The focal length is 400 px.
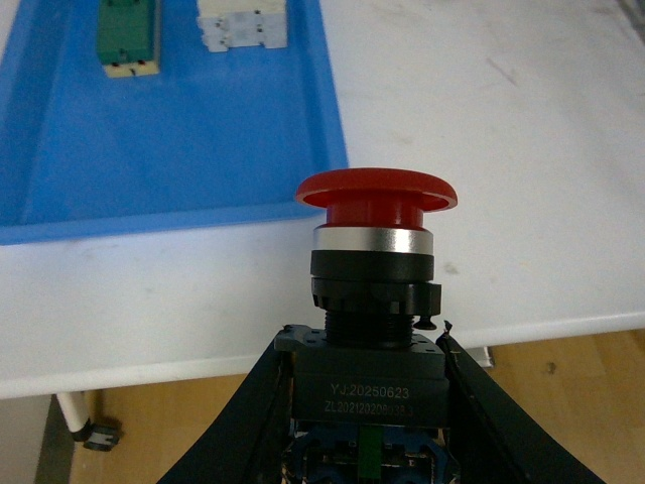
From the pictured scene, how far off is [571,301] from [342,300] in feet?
0.888

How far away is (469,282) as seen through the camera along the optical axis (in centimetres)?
29.1

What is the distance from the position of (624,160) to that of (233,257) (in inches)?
13.34

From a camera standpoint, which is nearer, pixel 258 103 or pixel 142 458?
pixel 258 103

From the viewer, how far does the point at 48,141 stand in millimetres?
334

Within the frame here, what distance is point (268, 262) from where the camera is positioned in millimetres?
293

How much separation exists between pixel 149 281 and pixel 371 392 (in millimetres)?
245

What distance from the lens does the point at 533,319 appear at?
281 millimetres

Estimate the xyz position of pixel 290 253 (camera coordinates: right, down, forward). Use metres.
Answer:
(-0.023, 0.004, 0.296)

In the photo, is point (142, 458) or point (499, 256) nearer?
point (499, 256)

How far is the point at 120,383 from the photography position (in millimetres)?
259

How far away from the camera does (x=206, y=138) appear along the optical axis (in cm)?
33.6

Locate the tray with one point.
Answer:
(203,132)

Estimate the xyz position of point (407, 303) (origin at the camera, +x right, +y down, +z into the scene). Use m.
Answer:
(0.017, 0.011, 0.082)

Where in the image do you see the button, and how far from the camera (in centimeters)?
[375, 197], 8.5 centimeters

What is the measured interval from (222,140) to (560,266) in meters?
0.284

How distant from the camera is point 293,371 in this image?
0.082 meters

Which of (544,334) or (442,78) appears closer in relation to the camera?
(544,334)

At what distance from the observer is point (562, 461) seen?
0.062m
